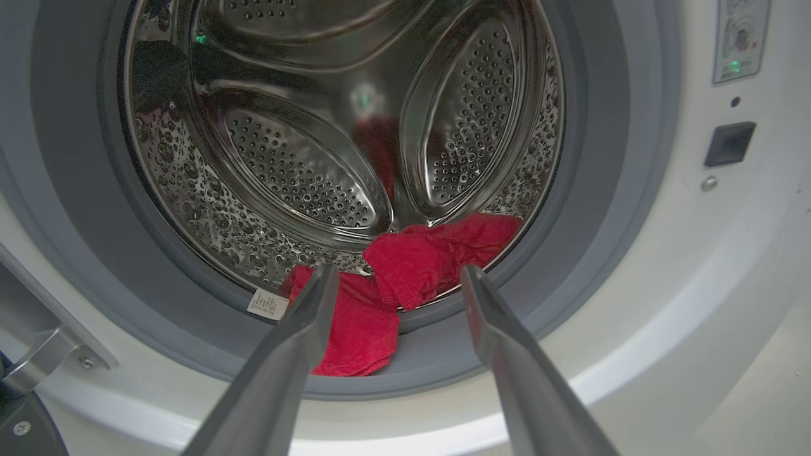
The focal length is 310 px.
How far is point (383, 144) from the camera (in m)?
0.470
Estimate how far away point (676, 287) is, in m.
0.170
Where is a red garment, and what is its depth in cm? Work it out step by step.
Pixel: (418, 257)
Opposite edges: (367, 247), (423, 303)
Size in the image = sqrt((423 - 367)^2 + (303 - 247)^2) = 79 px
Actual size ≈ 7.5 cm
Distance from the camera = focal length * actual size / size in the image = 310 * 7.5 / 79 = 29.4 cm
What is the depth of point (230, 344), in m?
0.209
